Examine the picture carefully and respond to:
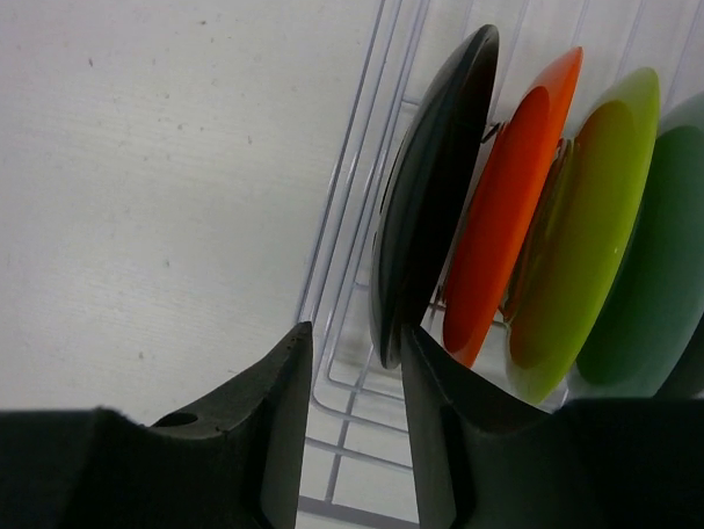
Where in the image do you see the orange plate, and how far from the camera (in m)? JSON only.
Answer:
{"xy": [512, 204], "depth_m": 0.137}

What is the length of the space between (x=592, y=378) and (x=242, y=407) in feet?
0.465

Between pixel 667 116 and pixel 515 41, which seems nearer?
pixel 667 116

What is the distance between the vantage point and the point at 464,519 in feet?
0.219

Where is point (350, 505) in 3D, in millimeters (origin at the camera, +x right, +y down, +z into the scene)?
(-1, 158, 299)

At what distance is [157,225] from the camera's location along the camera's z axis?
282 mm

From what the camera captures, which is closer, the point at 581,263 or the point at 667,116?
the point at 581,263

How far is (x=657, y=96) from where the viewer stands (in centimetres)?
14.0

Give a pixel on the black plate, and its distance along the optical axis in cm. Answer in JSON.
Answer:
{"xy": [436, 180], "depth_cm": 15.3}

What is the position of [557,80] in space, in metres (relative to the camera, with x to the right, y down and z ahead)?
(0.067, -0.060, 0.147)

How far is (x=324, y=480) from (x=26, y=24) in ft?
1.093

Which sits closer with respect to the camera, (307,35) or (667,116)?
(667,116)

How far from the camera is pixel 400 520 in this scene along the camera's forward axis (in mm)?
298

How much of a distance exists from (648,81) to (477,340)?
0.104 metres

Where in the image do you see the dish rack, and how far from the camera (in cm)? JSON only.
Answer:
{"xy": [365, 157], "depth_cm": 27.1}

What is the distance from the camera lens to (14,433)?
0.111 feet

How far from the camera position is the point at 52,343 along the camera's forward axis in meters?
0.294

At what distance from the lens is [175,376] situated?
0.961ft

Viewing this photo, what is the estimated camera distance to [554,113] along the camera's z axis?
5.34 inches

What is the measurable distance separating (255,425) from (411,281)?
93mm
